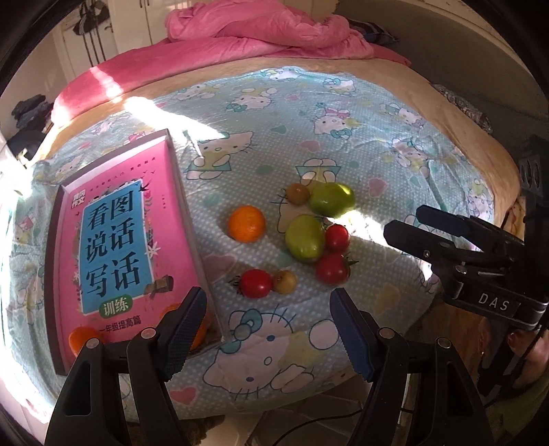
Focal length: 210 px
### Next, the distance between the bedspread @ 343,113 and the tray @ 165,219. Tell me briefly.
distance from the bedspread @ 343,113 to the tray @ 165,219 is roughly 37.8 centimeters

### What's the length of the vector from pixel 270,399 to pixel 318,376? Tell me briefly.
In the real scene, pixel 270,399 and pixel 318,376 are separated by 5.4 centimeters, point to point.

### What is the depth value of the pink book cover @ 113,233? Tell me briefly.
The pink book cover @ 113,233 has a depth from the camera of 21.2 centimeters.

